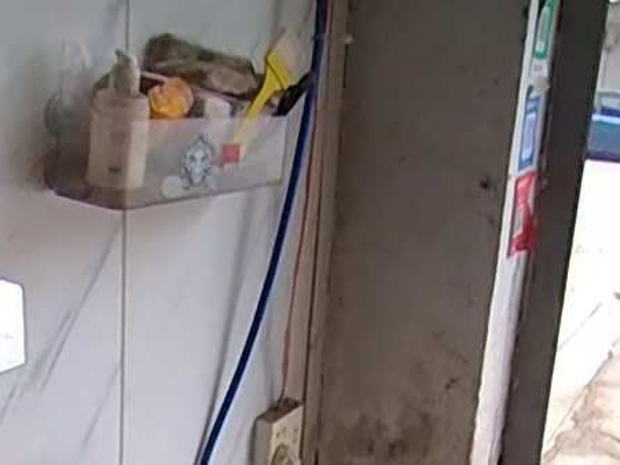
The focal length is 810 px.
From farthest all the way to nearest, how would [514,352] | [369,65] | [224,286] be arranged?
1. [514,352]
2. [369,65]
3. [224,286]

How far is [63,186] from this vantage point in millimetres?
688

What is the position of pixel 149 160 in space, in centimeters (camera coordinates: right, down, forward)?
(-13.5, -6.1, 67.6)

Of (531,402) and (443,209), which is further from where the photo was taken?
(531,402)

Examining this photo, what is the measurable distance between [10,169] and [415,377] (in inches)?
29.04

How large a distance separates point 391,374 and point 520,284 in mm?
248

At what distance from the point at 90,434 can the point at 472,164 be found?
0.598m

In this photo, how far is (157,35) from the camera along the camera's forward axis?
744 mm

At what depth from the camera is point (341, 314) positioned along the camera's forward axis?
3.996 feet

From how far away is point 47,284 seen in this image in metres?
0.693

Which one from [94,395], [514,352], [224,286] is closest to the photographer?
[94,395]

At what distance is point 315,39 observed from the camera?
939 mm

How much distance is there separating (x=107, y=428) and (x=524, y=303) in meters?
0.728

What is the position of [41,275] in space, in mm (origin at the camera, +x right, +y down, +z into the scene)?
(-228, 37, 686)

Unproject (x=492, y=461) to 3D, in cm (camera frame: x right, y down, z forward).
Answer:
(30.7, 38.5, 135.4)

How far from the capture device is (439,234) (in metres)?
1.118

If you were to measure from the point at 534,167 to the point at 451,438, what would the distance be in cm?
41.8

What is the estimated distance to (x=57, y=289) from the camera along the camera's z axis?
710 mm

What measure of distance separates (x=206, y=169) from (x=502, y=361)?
2.336ft

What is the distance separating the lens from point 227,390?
40.02 inches

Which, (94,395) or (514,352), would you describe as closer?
(94,395)

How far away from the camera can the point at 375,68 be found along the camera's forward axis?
108.8 centimetres

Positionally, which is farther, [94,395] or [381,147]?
[381,147]
